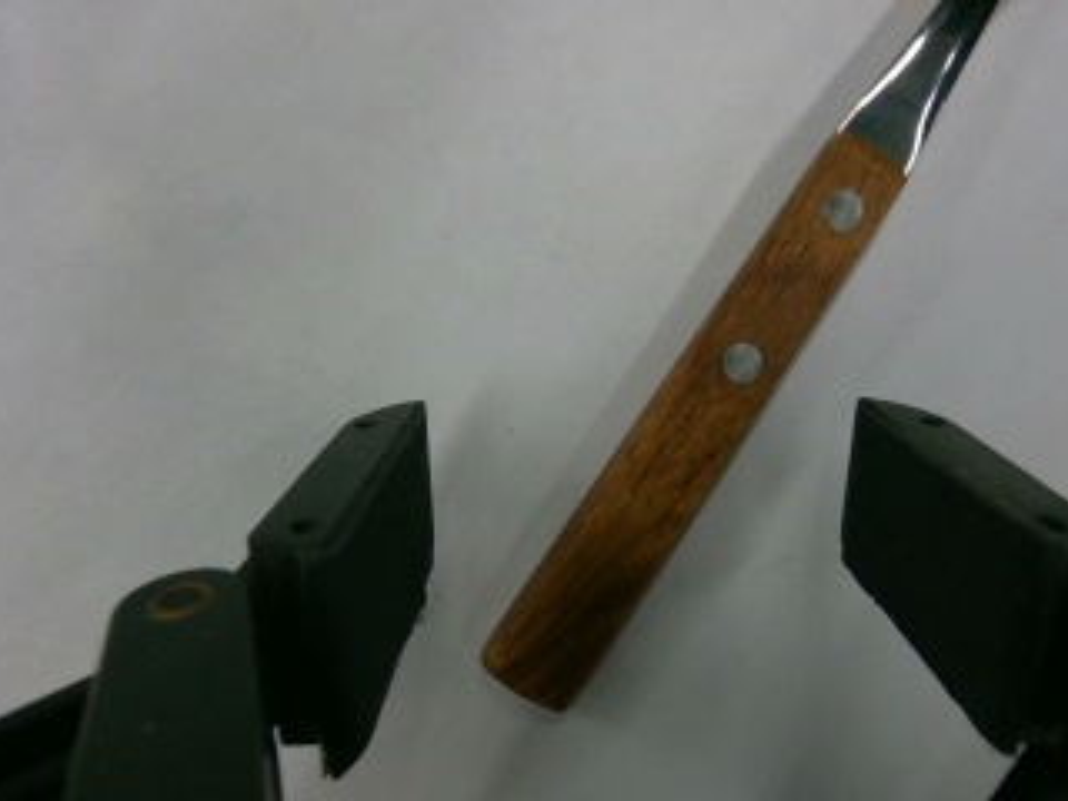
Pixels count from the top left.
The length of the wooden handle at (592, 575) is about 0.100 meters.
To grasp the wooden handle at (592, 575), the gripper must open about 0.015 meters.
